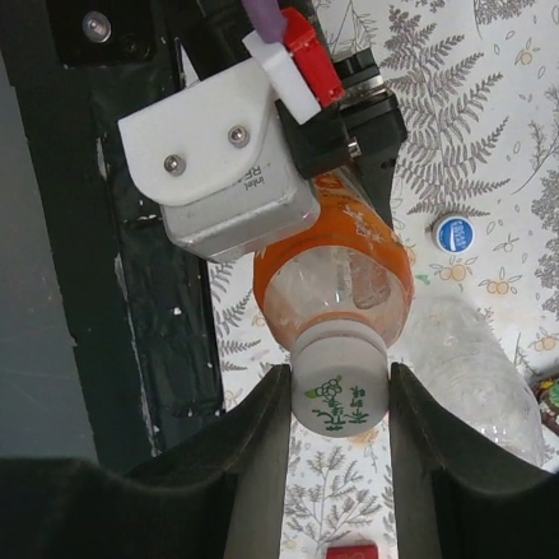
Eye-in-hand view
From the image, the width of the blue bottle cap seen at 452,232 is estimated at 1 inch.
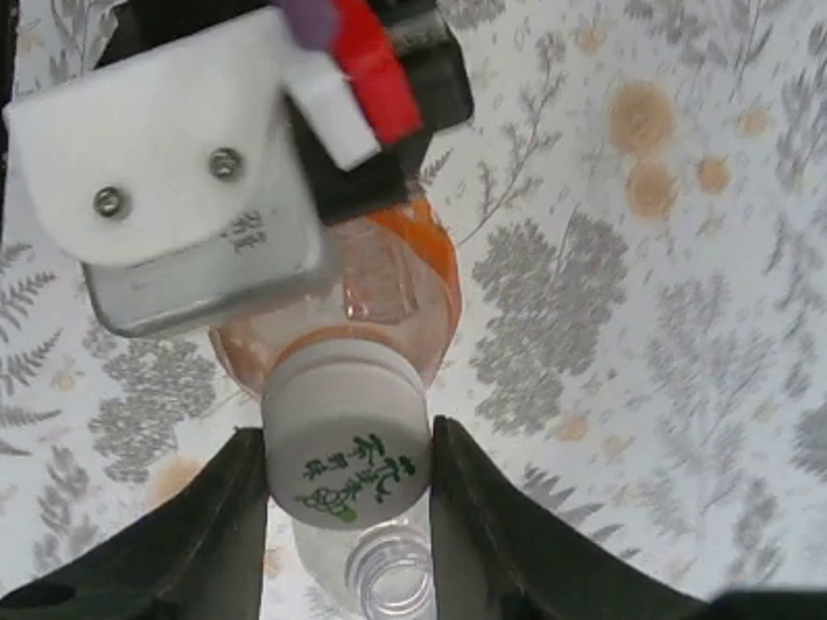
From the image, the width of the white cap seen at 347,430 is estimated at 1 inch.
